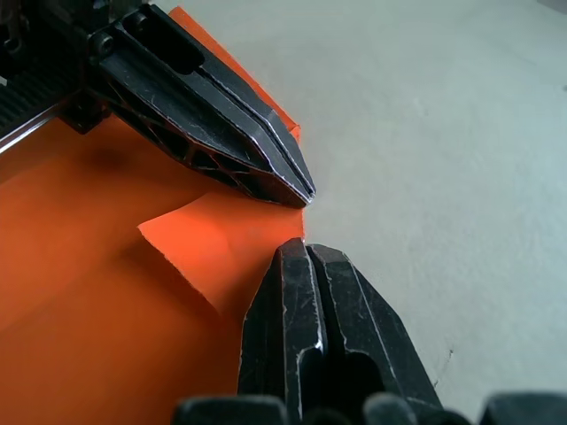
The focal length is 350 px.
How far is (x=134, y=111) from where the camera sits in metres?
0.102

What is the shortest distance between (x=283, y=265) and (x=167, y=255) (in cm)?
4.0

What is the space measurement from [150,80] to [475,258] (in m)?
0.115

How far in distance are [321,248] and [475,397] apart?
0.056 m

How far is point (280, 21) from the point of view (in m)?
0.184

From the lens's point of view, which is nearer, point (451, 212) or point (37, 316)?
point (37, 316)

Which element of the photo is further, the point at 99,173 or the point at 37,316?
the point at 99,173

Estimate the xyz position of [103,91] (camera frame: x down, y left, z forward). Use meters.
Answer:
(-0.036, 0.055, 0.104)

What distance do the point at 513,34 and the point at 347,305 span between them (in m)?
0.193

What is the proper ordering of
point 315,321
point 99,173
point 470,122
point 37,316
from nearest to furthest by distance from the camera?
point 315,321 < point 37,316 < point 99,173 < point 470,122

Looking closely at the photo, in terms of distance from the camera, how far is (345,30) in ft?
0.593

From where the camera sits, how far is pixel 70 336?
9.0cm

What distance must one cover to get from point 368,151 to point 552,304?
0.253 feet

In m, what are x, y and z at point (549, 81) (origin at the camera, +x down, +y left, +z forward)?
(-0.061, -0.126, 0.161)

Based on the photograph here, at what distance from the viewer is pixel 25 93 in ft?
0.327

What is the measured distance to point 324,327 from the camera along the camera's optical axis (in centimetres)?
6.4

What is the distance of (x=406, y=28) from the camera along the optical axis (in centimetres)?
18.3

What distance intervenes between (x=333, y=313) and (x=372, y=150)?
0.086 metres

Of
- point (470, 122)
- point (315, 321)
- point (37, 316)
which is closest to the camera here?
point (315, 321)

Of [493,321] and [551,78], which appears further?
[551,78]

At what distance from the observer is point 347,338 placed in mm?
60

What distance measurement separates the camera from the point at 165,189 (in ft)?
0.387

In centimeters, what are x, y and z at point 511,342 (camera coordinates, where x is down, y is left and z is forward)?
(3.8, -6.5, 9.8)
